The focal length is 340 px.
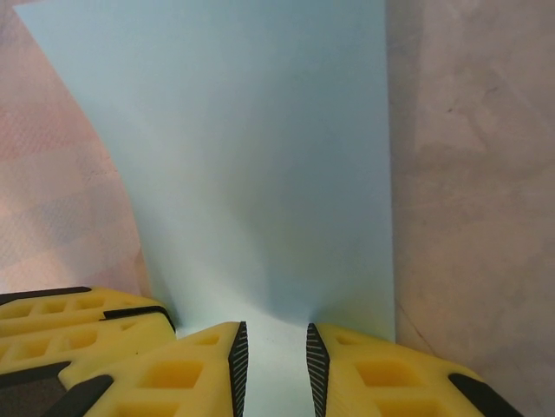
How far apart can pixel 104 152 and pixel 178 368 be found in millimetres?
83

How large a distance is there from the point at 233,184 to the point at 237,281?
0.102 ft

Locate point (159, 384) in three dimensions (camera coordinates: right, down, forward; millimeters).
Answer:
(-23, 36, 70)

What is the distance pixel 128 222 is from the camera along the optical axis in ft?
0.419

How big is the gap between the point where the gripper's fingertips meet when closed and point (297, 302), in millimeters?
11

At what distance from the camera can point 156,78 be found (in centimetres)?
9.0

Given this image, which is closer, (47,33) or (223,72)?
(223,72)

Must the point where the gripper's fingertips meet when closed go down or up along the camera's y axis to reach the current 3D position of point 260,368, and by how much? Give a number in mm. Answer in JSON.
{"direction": "down", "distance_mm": 18}

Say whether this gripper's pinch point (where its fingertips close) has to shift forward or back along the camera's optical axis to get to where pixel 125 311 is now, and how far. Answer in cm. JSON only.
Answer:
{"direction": "forward", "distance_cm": 3.1}

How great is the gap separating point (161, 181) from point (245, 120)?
0.134 ft

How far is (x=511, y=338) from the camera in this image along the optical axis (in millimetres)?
63

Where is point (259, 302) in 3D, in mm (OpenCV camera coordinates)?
(-4, 27, 100)

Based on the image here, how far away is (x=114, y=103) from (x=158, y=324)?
0.248ft

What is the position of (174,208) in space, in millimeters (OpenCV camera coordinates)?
(-31, 0, 107)

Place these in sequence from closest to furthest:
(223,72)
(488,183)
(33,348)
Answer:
(488,183) < (223,72) < (33,348)

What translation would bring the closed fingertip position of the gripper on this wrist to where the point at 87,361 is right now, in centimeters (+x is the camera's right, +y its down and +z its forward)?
(-5.4, 0.8, 0.3)

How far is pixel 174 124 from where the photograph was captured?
9.3cm

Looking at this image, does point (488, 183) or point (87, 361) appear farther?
point (87, 361)

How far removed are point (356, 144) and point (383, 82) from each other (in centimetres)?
1.2

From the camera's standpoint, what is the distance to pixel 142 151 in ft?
0.349

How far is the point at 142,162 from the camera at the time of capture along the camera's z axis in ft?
0.355

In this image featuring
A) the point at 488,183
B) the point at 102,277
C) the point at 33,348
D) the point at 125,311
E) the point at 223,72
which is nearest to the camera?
the point at 488,183

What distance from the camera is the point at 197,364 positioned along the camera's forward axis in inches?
2.69

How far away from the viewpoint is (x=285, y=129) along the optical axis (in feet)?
0.242

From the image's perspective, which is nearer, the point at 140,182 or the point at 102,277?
the point at 140,182

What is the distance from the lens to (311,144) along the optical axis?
7.1 cm

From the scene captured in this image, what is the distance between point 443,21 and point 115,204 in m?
0.118
